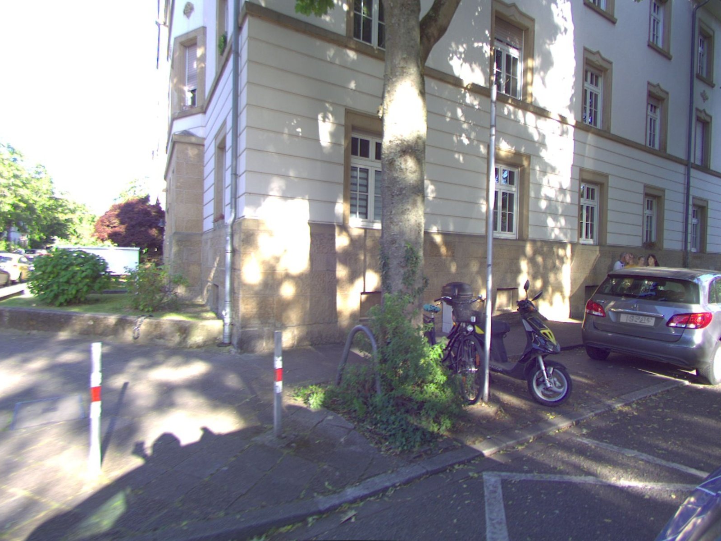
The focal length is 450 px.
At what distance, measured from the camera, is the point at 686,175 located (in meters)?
16.0

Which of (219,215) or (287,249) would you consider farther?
(219,215)

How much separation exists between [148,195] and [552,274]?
17.8 meters

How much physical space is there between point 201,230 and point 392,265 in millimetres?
7926

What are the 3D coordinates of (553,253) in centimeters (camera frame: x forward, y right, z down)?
(1134, 483, -41)

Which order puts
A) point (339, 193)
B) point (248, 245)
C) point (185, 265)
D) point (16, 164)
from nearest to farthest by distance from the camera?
point (248, 245)
point (339, 193)
point (185, 265)
point (16, 164)

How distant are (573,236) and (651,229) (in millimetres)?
5221

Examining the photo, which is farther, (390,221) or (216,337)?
(216,337)

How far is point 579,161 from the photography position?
11964mm

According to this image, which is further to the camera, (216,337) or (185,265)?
(185,265)

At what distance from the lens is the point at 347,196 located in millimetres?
7802

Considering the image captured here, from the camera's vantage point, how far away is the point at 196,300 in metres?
10.9

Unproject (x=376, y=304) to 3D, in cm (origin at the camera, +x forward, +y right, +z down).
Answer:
(434, 15, 32)

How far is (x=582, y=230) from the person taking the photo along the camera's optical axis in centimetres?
1221

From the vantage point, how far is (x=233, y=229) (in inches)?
282

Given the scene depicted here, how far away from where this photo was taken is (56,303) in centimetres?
940

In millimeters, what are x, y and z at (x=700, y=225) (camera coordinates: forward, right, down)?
(17599, 13167, -1670)

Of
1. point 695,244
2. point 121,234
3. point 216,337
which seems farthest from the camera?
point 121,234

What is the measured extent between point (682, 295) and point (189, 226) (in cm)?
1020

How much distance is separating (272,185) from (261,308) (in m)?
1.87

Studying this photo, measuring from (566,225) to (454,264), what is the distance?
4211mm

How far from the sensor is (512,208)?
439 inches

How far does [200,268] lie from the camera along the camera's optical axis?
37.1 feet
